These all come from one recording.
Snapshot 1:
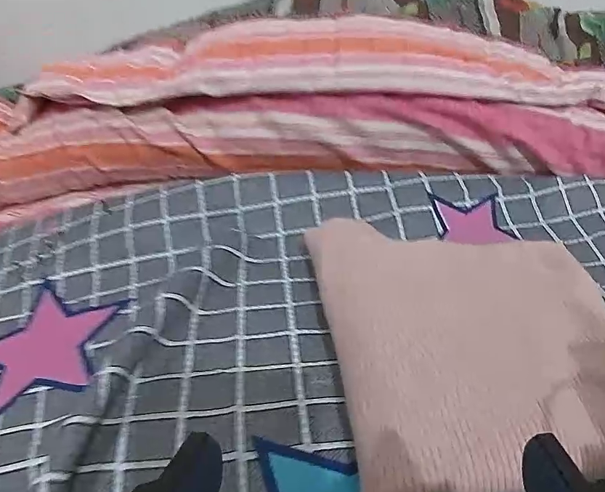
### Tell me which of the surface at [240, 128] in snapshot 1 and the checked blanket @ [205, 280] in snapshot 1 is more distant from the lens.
The surface at [240, 128] in snapshot 1.

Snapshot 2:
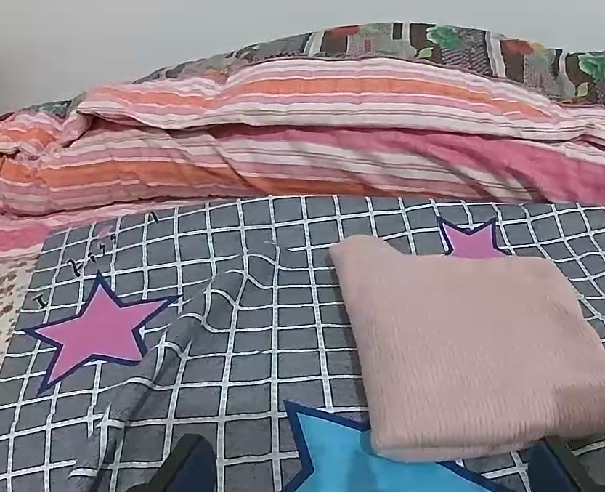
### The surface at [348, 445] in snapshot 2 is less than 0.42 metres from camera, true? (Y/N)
Y

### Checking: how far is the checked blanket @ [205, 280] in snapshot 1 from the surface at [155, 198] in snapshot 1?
Estimated: 0.143 metres.

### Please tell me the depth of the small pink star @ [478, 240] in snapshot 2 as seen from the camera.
0.542 metres from the camera.

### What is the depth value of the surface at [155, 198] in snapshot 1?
The surface at [155, 198] in snapshot 1 sits about 0.495 metres away.

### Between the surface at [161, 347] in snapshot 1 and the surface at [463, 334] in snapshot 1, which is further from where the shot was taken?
The surface at [161, 347] in snapshot 1 is the more distant one.

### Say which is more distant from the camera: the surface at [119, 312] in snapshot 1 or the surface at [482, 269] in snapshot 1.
The surface at [119, 312] in snapshot 1 is more distant.

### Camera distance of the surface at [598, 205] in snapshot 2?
I'd say 0.551 metres.

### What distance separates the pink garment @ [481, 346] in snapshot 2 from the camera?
0.313 metres.

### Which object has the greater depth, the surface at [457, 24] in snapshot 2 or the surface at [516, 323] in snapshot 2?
The surface at [457, 24] in snapshot 2 is further away.

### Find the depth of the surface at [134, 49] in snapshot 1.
About 0.609 metres.

